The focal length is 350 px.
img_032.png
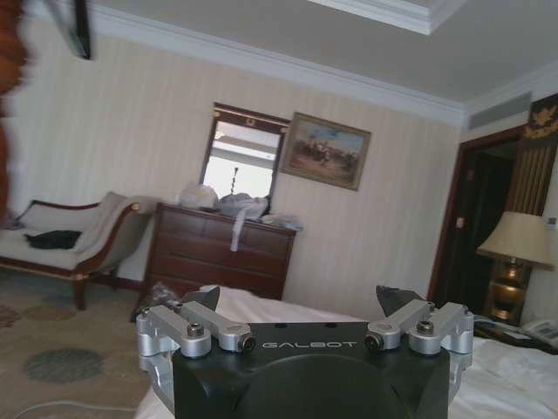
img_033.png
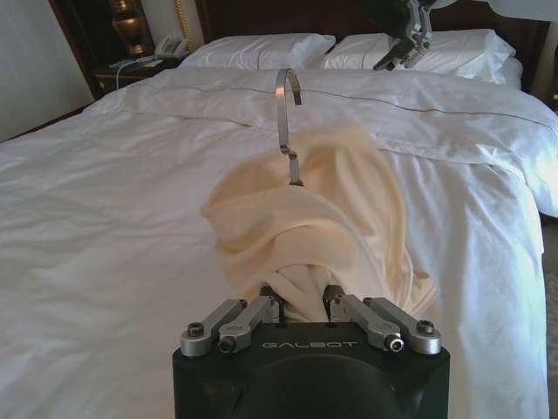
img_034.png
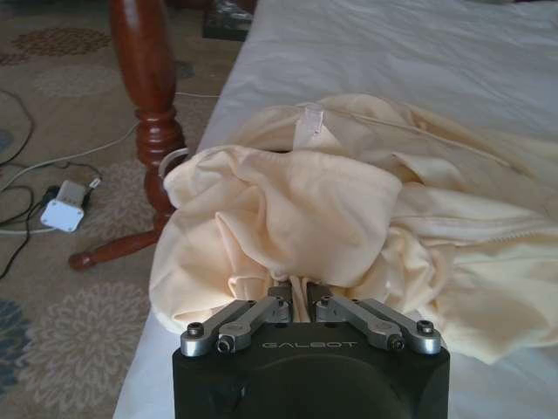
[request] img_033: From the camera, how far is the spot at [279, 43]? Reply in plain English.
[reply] Roughly 1.83 meters from the viewpoint.
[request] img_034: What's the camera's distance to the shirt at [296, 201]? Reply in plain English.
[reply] Estimated at 0.25 meters.
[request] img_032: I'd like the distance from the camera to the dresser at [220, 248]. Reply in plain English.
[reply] Its depth is about 2.87 meters.
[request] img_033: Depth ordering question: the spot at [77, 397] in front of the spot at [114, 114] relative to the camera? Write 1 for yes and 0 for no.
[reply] 1
